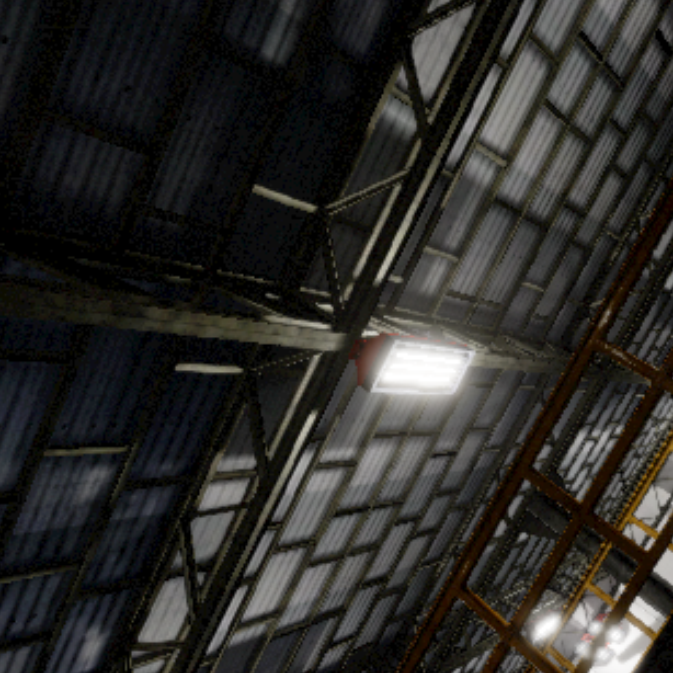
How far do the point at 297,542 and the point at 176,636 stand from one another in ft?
6.42

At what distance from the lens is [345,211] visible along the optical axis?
775cm

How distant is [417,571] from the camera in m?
14.0

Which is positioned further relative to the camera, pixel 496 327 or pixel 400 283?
pixel 496 327

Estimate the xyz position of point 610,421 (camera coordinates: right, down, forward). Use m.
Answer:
(7.58, 2.36, 18.26)

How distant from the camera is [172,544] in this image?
8.39 metres

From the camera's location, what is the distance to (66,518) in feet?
24.4

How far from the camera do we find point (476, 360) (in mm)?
8893

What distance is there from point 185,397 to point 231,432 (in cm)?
75

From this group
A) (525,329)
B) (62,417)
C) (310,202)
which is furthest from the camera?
(525,329)

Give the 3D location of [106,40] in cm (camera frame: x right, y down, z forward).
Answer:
(-157, -210, 539)

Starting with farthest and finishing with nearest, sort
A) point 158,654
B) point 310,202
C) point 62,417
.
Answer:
point 158,654 > point 310,202 > point 62,417

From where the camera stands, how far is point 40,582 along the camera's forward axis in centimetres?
763

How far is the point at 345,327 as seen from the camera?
22.9 ft

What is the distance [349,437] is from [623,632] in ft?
71.9

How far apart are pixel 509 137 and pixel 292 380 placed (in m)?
4.20

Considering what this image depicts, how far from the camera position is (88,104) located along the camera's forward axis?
5543mm

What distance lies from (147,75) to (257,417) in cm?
353

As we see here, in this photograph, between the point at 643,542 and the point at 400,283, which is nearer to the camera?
the point at 400,283

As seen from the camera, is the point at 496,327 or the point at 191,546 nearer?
the point at 191,546

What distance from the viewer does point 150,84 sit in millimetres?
5746

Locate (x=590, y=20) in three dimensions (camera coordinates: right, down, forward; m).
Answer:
(3.37, -4.16, 8.87)

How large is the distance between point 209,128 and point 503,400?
8.42 m
